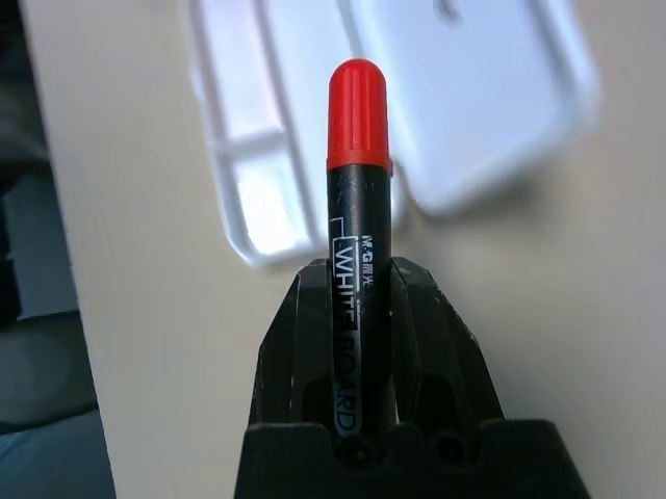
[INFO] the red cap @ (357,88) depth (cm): 11.9
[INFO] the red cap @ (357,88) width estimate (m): 0.017
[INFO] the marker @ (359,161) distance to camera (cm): 11.5
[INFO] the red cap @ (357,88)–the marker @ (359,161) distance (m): 0.023
